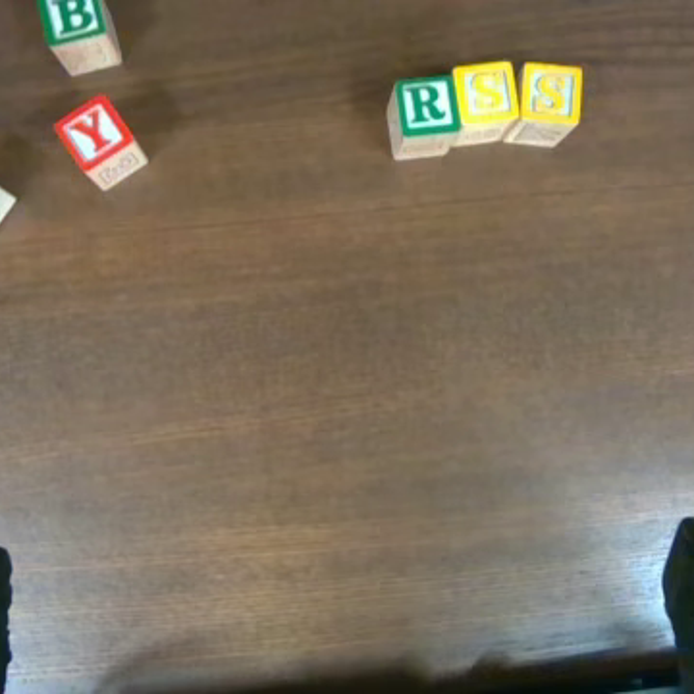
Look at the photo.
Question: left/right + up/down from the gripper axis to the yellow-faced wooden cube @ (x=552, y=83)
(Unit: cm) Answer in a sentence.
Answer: The gripper should go 11.8 cm to the right and 5.4 cm up.

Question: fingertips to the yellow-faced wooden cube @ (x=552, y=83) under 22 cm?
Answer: no

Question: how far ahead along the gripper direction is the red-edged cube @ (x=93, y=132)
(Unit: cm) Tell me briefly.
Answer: 25.2 cm.

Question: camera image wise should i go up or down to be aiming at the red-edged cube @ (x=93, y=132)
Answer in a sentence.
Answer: Move up in the image.

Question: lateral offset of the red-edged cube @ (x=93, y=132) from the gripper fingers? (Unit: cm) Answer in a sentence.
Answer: My estimate is 11.2 cm to the left.

